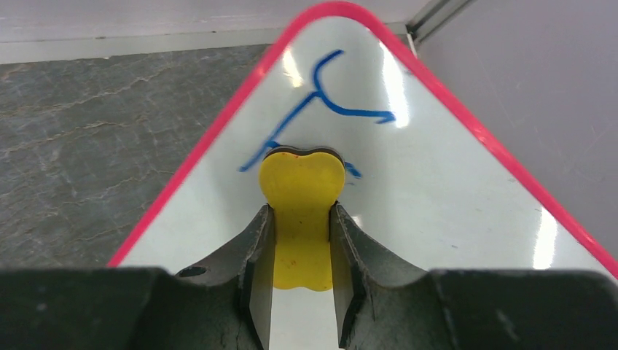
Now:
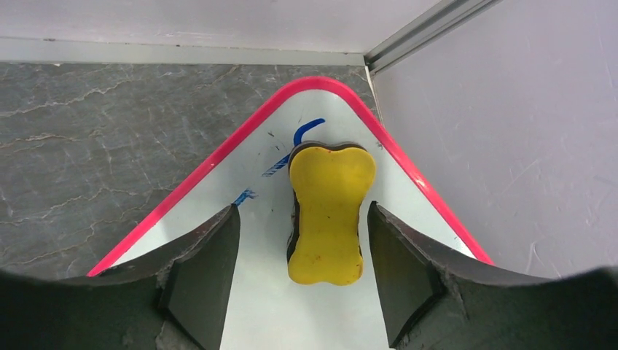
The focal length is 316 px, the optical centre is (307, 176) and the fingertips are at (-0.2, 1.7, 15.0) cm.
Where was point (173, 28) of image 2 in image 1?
[207, 13]
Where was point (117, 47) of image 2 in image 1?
[158, 38]
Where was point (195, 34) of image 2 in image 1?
[228, 17]
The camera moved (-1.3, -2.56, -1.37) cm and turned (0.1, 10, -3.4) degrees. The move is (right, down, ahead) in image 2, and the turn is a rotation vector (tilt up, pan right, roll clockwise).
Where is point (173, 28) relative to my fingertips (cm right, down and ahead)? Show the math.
In image 1: (207, 13)
Lens distortion: small
With the camera's turn undone = (207, 13) rotated by (-0.1, -10, 3.4) degrees = (153, -6)
Shift in y = -6 − 28 = -34 px
Pixels from centre = -6 − 176 = -182 px
Depth = (focal length × move down − pixels from centre × move ahead) / shift = (316 × (-2.56) − (-182) × (-1.37)) / (-34) = (-808.96 − 249.34) / (-34) = -1058.3 / (-34) = 31.1 cm
Right of the camera ≈ -13.3 cm
Down from the camera ≈ -14.8 cm
Offset = (right, down, depth) − fingertips = (-13.3, -14.8, 31.1) − (-0.2, 1.7, 15.0) = (-13.1, -16.5, 16.1) cm
Between the fingers? no
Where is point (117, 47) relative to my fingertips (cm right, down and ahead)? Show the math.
In image 1: (158, 38)
Lens distortion: small
With the camera's turn undone = (158, 38) rotated by (-0.1, -10, 3.4) degrees = (94, 13)
Shift in y = 13 − 47 = -34 px
Pixels from centre = 13 − 176 = -163 px
Depth = (focal length × move down − pixels from centre × move ahead) / shift = (316 × (-2.56) − (-163) × (-1.37)) / (-34) = (-808.96 − 223.31) / (-34) = -1032.27 / (-34) = 30.4 cm
Right of the camera ≈ -18.5 cm
Down from the camera ≈ -12.5 cm
Offset = (right, down, depth) − fingertips = (-18.5, -12.5, 30.4) − (-0.2, 1.7, 15.0) = (-18.3, -14.2, 15.4) cm
Between the fingers? no
